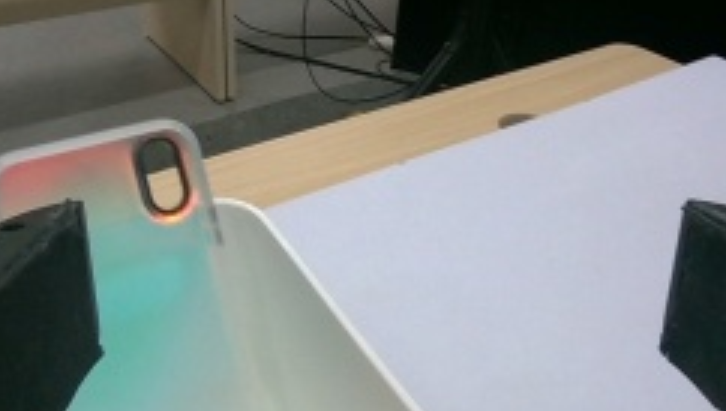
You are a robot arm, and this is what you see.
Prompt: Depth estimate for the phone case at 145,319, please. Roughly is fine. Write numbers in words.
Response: twenty-five centimetres

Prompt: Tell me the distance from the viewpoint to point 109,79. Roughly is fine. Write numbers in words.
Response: one hundred eighty-four centimetres

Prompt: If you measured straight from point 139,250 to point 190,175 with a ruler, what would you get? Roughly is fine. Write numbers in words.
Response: three centimetres

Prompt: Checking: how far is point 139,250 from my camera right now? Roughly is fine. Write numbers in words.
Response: twenty-four centimetres

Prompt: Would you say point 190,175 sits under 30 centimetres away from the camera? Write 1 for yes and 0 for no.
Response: 1

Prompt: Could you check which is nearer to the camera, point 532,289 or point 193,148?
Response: point 193,148

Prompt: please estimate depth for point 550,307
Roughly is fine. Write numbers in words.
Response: thirty-six centimetres

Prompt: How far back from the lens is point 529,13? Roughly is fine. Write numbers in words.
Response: one hundred forty-four centimetres

